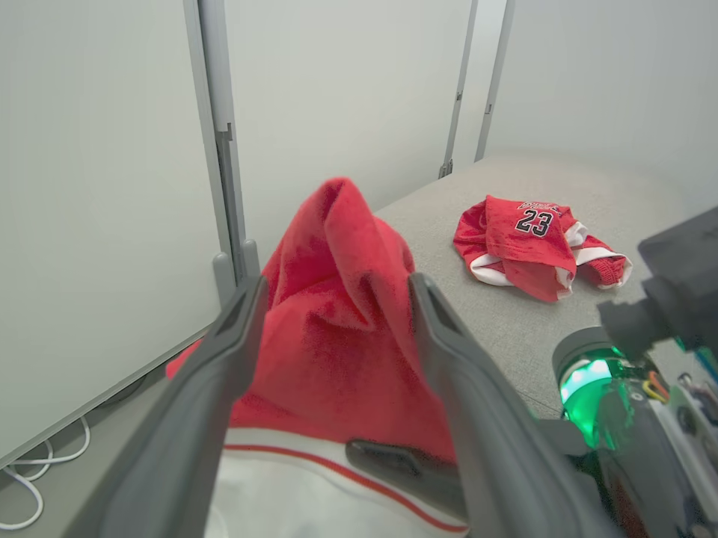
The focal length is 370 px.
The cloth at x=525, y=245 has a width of 11.8 centimetres.
